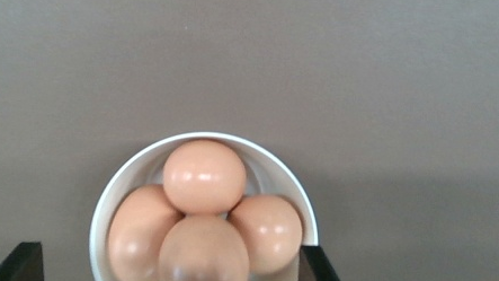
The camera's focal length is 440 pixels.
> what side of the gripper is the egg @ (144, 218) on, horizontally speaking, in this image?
left
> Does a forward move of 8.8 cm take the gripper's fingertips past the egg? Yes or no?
yes
